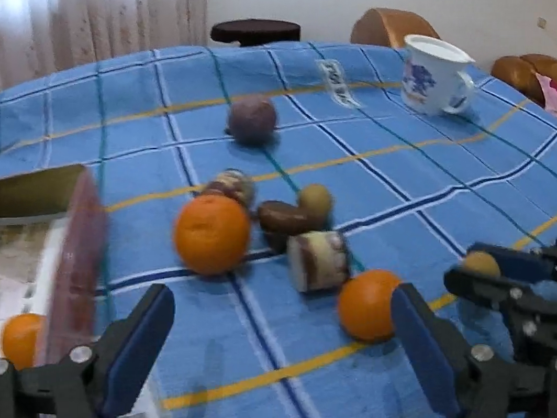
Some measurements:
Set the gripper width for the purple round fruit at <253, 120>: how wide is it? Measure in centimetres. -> I'd estimate 4.9 cm.
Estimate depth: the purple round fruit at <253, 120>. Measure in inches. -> About 11.2 in.
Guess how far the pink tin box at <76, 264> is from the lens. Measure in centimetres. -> That's 14.8 cm.
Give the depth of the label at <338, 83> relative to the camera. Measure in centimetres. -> Looks like 42.2 cm.
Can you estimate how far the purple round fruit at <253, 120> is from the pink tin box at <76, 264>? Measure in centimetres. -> Looks like 19.5 cm.
